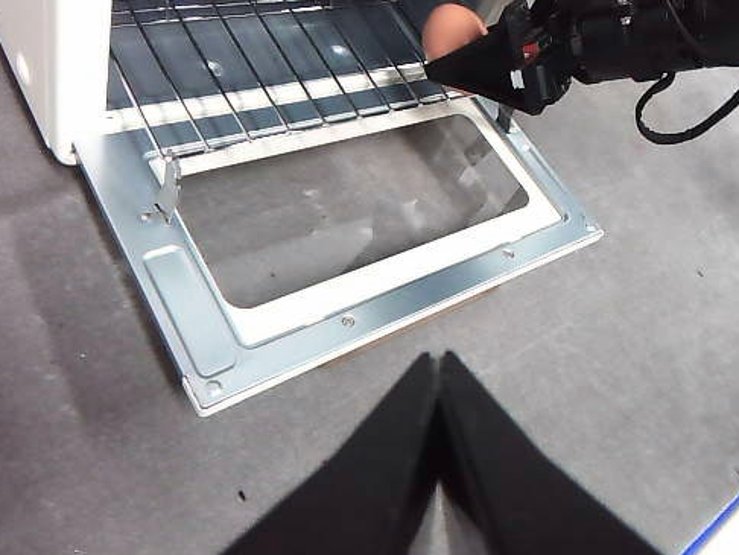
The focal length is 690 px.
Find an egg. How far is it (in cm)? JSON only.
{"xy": [453, 28], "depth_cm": 45.0}
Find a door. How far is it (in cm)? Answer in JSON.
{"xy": [336, 219], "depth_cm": 45.3}
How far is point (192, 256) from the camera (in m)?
0.348
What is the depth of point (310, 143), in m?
0.435
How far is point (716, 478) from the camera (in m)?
0.448
